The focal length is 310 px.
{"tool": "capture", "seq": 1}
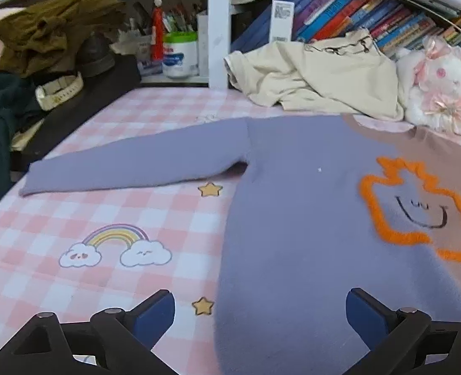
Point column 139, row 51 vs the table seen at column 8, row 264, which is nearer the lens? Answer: The table seen at column 8, row 264
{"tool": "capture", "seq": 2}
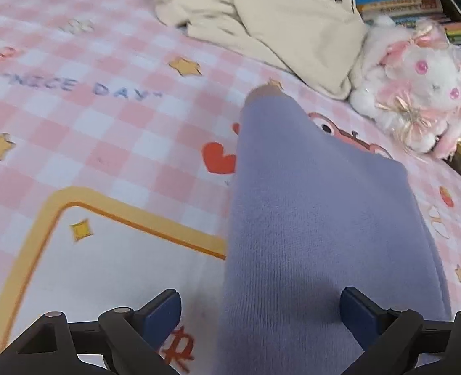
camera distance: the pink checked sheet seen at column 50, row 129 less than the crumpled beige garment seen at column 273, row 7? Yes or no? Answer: Yes
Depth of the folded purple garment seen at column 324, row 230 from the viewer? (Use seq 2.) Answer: 6.1 inches
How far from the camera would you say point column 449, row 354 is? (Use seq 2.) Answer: 2.2 inches
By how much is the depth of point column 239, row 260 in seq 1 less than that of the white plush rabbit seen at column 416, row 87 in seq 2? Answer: 4.2 inches
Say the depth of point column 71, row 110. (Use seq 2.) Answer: 8.8 inches
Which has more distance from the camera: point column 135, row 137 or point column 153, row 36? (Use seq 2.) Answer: Point column 153, row 36
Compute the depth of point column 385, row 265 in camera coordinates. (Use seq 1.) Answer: 9.0 inches
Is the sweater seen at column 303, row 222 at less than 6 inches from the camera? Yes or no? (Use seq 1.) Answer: No
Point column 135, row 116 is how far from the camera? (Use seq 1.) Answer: 19.8 inches
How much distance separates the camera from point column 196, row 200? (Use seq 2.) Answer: 8.7 inches
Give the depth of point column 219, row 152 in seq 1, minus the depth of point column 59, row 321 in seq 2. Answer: 11.6 inches
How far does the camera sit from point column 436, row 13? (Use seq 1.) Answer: 18.1 inches
